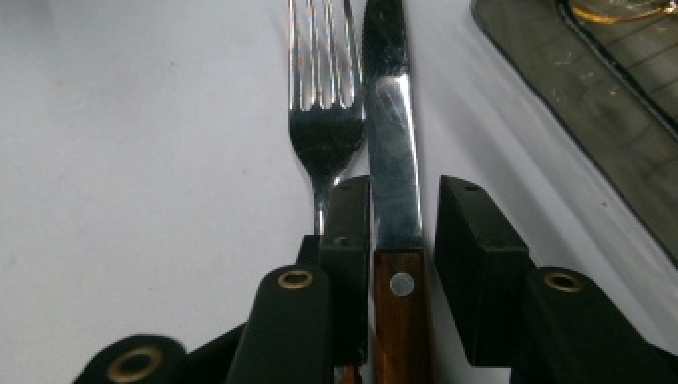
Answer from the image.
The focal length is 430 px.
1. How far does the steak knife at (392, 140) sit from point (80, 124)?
Around 10.7 centimeters, point to point.
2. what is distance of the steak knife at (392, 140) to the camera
The camera is 10.9 centimeters from the steak knife at (392, 140).
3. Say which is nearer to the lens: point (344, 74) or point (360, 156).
Point (360, 156) is nearer.
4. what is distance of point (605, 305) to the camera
About 5.9 centimeters from the camera.
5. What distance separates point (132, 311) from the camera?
The depth is 12.2 centimeters.
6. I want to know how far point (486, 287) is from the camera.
Maybe 6.9 centimeters.
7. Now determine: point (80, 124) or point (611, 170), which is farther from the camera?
Point (80, 124) is deeper.
